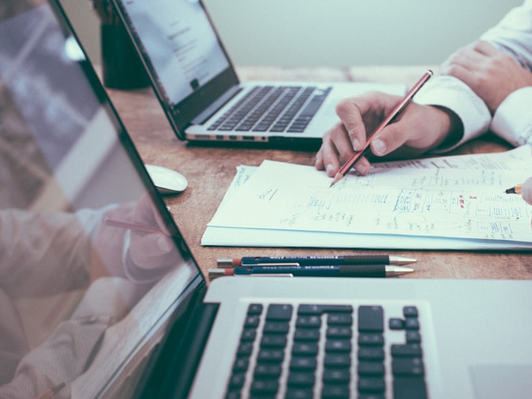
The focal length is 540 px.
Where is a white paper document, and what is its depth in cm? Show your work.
Position in the image: (380, 204)
Edges: (213, 218), (531, 207)
Size in the image = √((531 − 213)² + (218 − 207)²) = 318 px
Physical size ≈ 25.6 cm
Distance from the camera = focal length × physical size / size in the image = 540 × 25.6 / 318 = 43.5 cm
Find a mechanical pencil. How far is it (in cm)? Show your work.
Position in the image: (315, 271)
Edges: (209, 271), (413, 271)
Size in the image = 413 − 209 = 204 px
Physical size ≈ 13.7 cm
Distance from the camera = focal length × physical size / size in the image = 540 × 13.7 / 204 = 36.3 cm
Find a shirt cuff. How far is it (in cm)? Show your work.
Position in the image: (456, 105)
Edges: (428, 81), (487, 130)
Size in the image = √((487 − 428)² + (130 − 81)²) = 77 px
Physical size ≈ 8.3 cm
Distance from the camera = focal length × physical size / size in the image = 540 × 8.3 / 77 = 58.2 cm
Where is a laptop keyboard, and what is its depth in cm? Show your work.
Position in the image: (273, 110)
Edges: (209, 127), (329, 93)
Size in the image = √((329 − 209)² + (127 − 93)²) = 125 px
Physical size ≈ 14.5 cm
Distance from the camera = focal length × physical size / size in the image = 540 × 14.5 / 125 = 62.6 cm
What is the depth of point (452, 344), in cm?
29.8
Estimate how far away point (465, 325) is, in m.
0.31
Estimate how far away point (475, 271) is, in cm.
37.3
